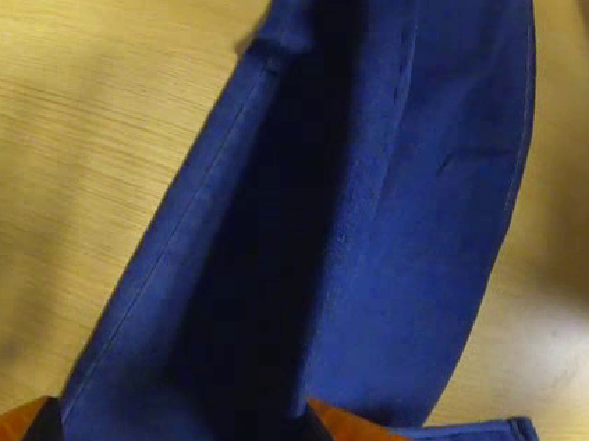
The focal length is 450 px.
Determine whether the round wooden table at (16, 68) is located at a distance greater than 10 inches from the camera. no
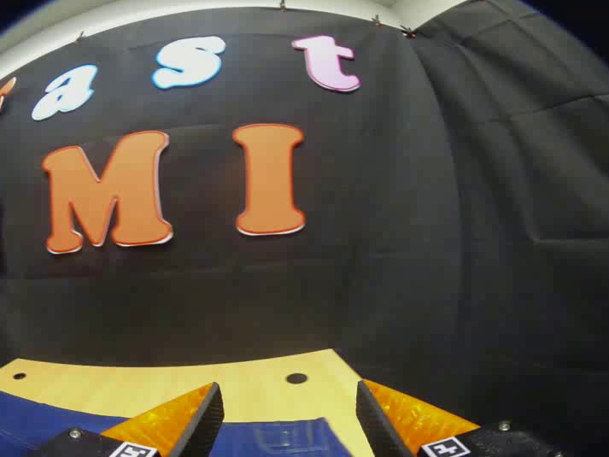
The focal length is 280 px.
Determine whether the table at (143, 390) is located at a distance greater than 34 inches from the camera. no
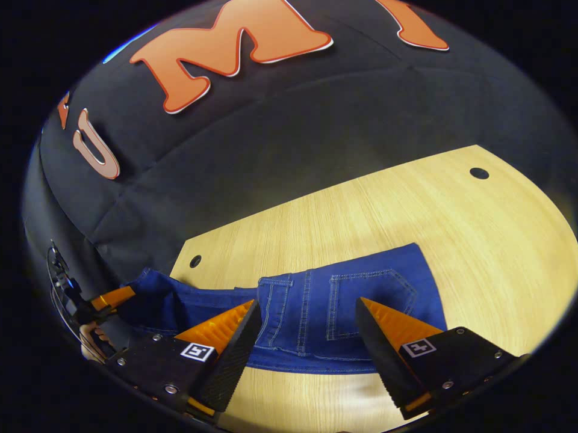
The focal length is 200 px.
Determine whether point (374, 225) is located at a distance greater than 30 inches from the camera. no
